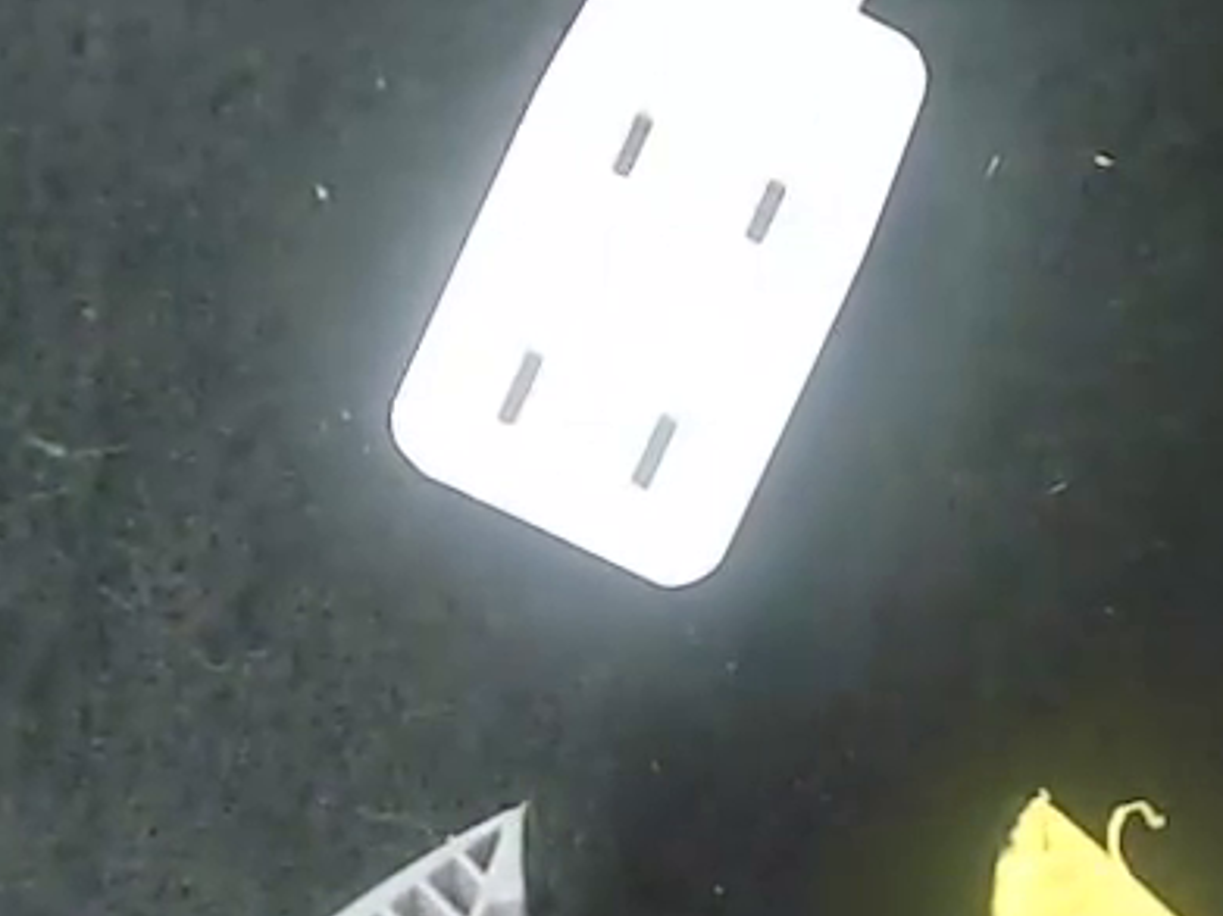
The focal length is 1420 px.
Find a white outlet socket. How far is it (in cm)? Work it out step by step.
Position in the image: (661, 301)
Endpoints: (512, 145), (843, 301)
Apparent span = √((843 − 512)² + (301 − 145)²) = 366 px
Actual span ≈ 2.9 cm
Depth = focal length × actual span ÷ apparent span = 1420 × 2.9 ÷ 366 = 11.3 cm
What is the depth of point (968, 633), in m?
0.137
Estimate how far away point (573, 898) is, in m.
0.138
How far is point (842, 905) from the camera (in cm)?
14.0
